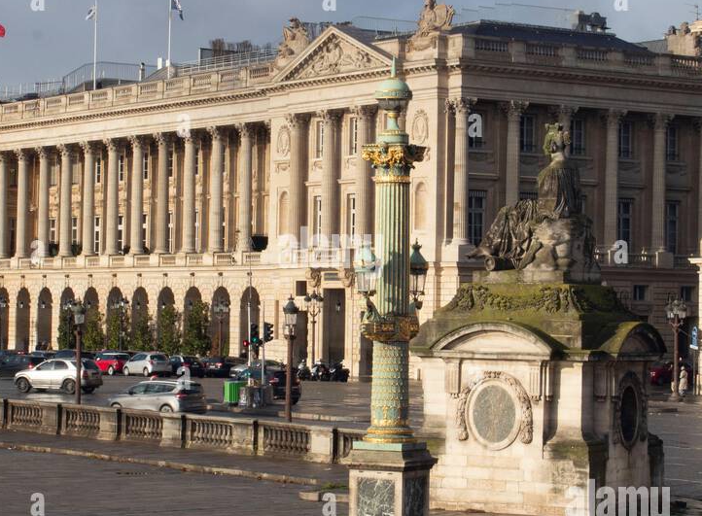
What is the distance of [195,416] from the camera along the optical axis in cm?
4429

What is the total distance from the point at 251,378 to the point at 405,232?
40581 millimetres

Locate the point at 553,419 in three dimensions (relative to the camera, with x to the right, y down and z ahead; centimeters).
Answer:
(321, 255, 2854)

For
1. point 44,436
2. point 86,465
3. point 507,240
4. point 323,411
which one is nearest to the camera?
point 507,240

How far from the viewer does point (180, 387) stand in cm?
5400

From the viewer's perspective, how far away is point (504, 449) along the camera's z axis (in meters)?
28.9

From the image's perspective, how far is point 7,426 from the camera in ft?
167

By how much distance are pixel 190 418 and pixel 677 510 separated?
17.4 meters

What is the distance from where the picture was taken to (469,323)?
29070 millimetres

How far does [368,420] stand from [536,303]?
80.9 feet

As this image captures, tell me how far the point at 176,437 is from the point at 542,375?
60.1 feet

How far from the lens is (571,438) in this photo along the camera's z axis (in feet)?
92.7

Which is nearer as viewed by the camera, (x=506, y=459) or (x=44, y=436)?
(x=506, y=459)

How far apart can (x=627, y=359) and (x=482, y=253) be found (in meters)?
3.44

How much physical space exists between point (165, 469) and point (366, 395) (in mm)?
33767

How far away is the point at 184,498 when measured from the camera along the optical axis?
33.4m

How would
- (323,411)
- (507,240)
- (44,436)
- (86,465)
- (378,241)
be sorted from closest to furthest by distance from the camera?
(378,241), (507,240), (86,465), (44,436), (323,411)

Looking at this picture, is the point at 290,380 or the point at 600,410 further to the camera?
the point at 290,380

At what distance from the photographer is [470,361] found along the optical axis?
29275 mm

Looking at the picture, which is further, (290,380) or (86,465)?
(290,380)

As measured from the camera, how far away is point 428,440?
29.6 meters

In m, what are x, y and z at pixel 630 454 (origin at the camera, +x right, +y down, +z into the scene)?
(4.52, 3.18, 29.19)

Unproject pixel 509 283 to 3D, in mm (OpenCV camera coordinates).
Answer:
(2648, 422, 30092)
